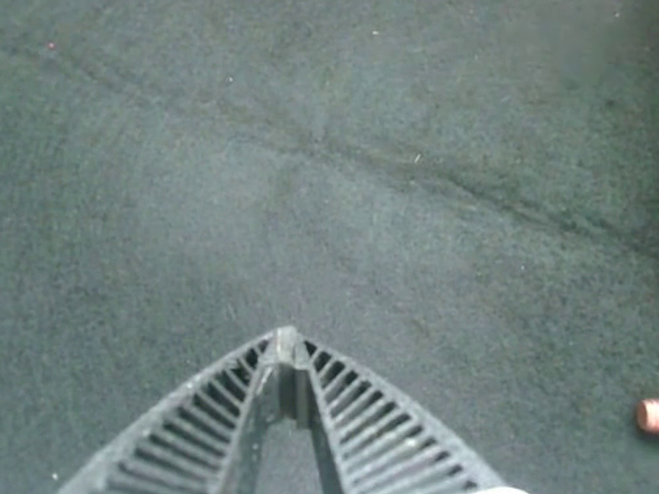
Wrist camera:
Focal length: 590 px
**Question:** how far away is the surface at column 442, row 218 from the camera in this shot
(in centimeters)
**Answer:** Close to 20.0 centimeters.

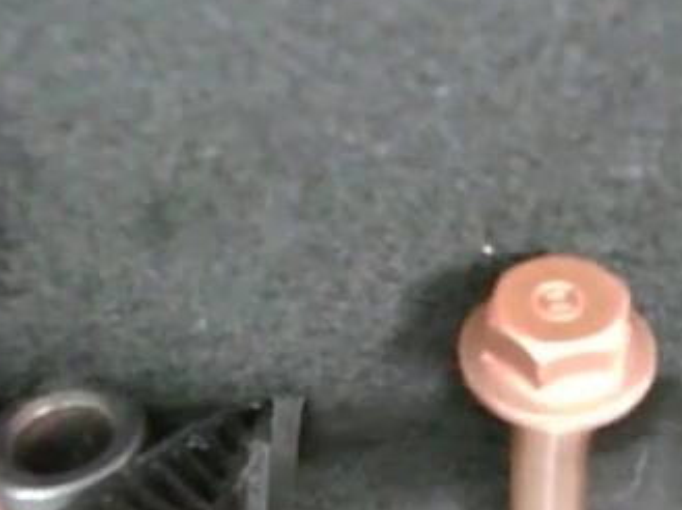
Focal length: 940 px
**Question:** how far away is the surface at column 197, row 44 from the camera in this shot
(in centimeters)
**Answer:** Close to 10.1 centimeters.

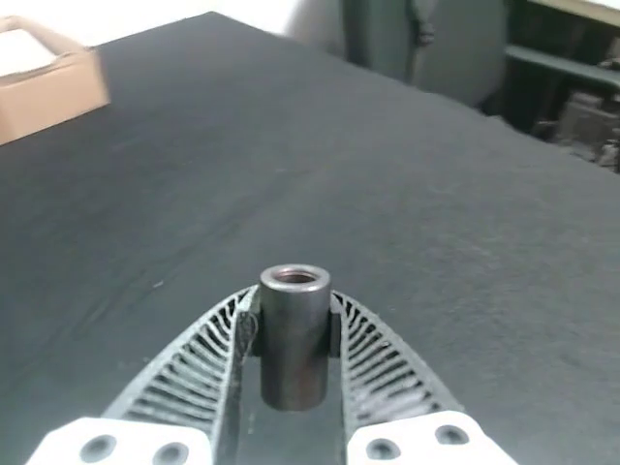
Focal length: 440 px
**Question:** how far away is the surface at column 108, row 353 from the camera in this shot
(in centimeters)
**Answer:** Close to 22.8 centimeters.

